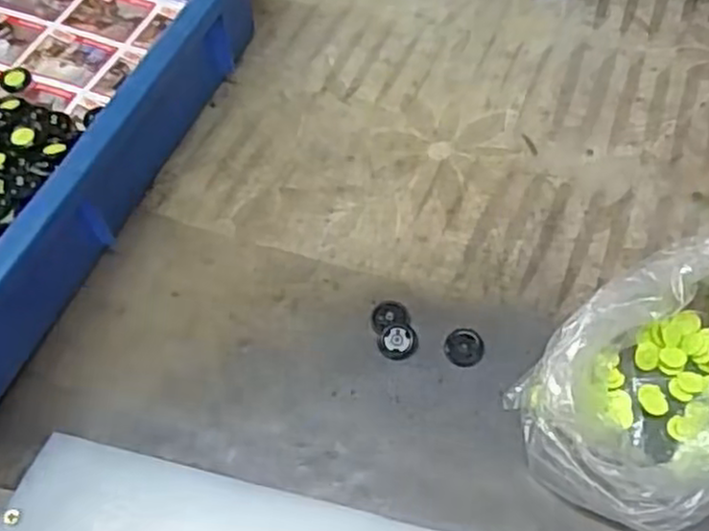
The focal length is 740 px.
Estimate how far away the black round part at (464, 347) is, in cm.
38.5
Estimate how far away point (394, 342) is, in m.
0.387
